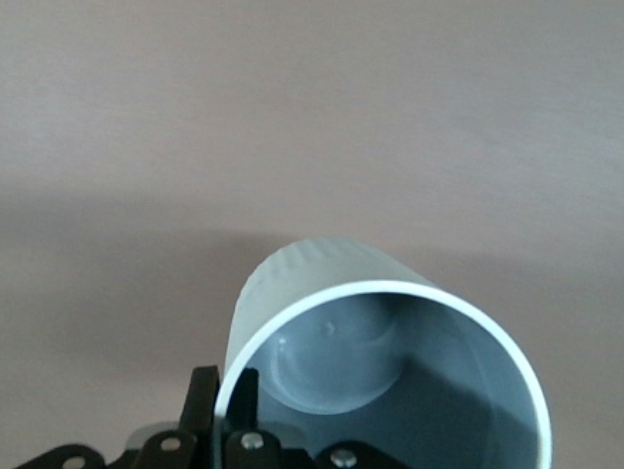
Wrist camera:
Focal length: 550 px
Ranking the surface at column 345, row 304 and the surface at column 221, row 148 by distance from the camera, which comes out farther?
the surface at column 221, row 148
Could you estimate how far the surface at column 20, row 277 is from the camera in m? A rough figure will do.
approx. 0.31 m
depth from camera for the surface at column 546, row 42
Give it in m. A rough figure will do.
approx. 0.30 m
